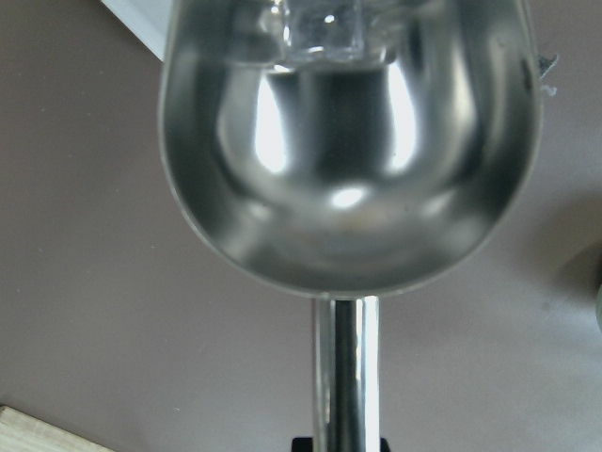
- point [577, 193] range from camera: 0.365 meters
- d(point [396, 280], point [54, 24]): 0.257 meters
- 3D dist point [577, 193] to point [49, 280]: 0.438 meters
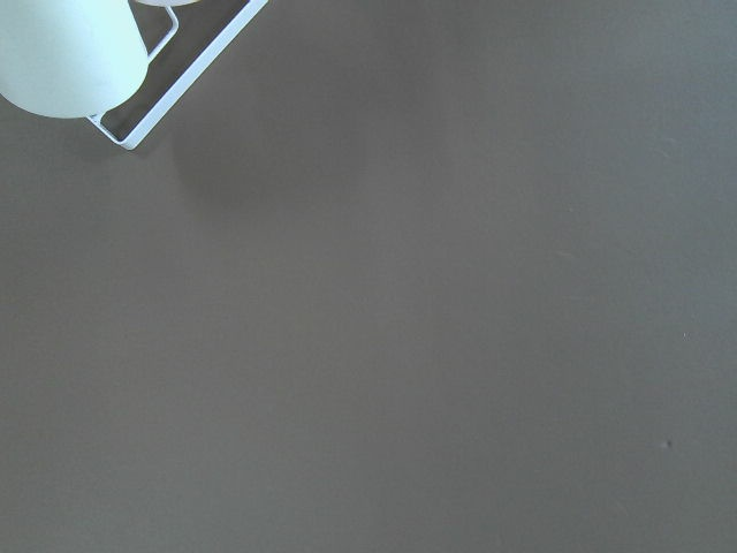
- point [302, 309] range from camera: 0.348 meters
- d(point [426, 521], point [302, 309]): 0.157 meters
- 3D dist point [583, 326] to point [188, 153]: 0.280 meters
